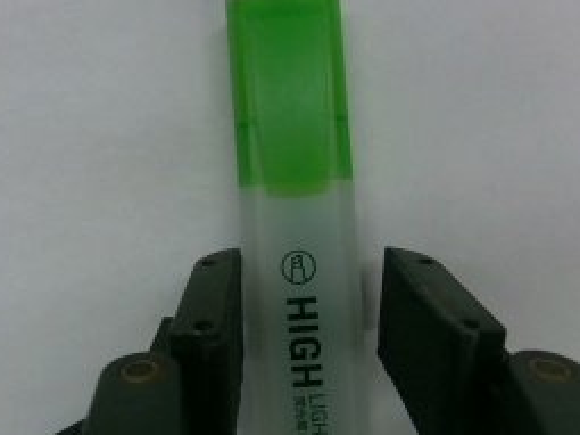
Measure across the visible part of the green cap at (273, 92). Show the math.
Real span ≈ 2.4 cm
Endpoints: (235, 95), (344, 87)
Span in the image = √((344 - 235)² + (95 - 87)²) = 109 px
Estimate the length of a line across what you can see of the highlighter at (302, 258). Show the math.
Real span ≈ 2.2 cm
Endpoints: (244, 262), (355, 255)
Span in the image = √((355 - 244)² + (262 - 255)²) = 111 px
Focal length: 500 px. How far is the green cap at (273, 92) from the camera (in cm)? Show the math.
Depth = focal length · real span / span in the image = 500 · 2.4 / 109 = 11.0 cm
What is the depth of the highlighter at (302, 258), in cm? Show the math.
Depth = focal length · real span / span in the image = 500 · 2.2 / 111 = 9.9 cm
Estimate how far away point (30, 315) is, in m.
0.121
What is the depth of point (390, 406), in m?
0.110
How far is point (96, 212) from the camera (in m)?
0.120
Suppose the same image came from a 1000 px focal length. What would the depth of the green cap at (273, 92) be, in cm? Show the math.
Depth = focal length · real span / span in the image = 1000 · 2.4 / 109 = 22.0 cm
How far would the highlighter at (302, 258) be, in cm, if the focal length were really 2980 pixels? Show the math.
Depth = focal length · real span / span in the image = 2980 · 2.2 / 111 = 59.1 cm
